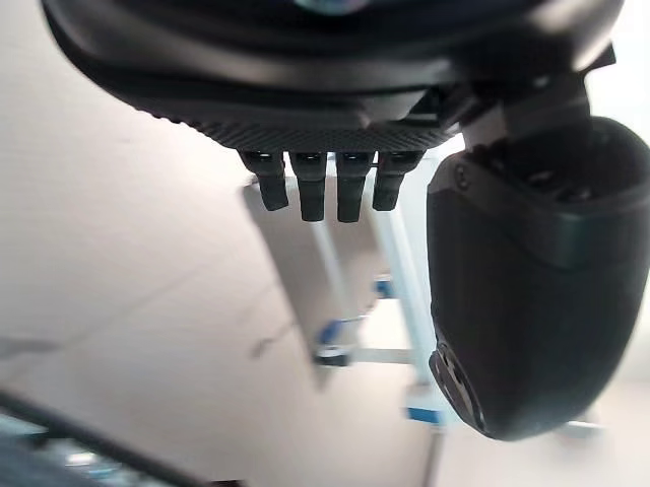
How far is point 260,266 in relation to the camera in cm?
90.8

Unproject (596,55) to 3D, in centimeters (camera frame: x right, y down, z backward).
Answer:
(3.8, -2.9, -4.5)

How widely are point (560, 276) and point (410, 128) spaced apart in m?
0.040

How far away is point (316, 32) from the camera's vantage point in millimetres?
42

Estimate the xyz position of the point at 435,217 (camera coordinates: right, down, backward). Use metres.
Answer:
(0.022, -0.008, -0.072)

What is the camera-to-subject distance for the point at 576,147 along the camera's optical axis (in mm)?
50

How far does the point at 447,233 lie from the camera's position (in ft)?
0.223

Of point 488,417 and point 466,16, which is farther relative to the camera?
point 488,417

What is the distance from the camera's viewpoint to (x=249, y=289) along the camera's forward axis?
0.860 meters

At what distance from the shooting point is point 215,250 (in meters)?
0.786

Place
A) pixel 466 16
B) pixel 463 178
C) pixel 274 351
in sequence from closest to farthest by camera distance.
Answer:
pixel 466 16
pixel 463 178
pixel 274 351

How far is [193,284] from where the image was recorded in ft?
2.368

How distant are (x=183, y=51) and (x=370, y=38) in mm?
27

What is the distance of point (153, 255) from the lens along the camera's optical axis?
65.7 centimetres

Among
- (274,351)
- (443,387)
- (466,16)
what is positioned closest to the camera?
(466,16)

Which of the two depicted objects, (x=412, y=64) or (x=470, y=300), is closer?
(x=412, y=64)

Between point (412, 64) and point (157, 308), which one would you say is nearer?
point (412, 64)

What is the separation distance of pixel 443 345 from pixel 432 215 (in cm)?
3.5

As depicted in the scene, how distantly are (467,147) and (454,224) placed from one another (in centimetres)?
1.5

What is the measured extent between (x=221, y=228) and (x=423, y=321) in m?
0.571

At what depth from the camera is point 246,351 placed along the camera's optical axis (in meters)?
0.821

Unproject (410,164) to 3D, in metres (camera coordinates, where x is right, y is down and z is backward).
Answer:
(0.026, -0.032, -0.111)

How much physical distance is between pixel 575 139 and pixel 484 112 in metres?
0.015
